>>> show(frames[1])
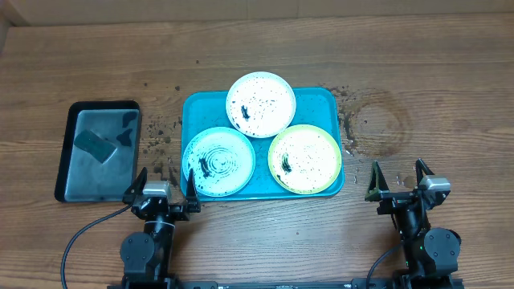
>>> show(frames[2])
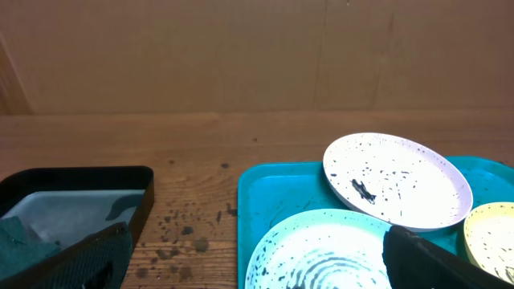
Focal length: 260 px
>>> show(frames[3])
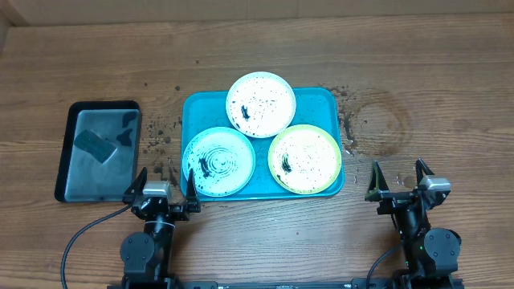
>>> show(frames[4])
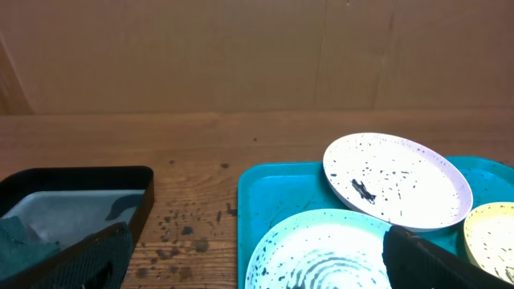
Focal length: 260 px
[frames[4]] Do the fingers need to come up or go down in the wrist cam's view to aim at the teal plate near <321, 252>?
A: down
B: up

A

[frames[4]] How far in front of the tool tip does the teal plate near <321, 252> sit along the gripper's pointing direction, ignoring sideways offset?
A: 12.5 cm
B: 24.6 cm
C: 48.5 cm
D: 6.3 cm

A

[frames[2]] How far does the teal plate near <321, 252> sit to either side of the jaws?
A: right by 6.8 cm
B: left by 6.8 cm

A

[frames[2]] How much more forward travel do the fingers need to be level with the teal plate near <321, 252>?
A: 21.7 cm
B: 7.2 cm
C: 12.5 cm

C

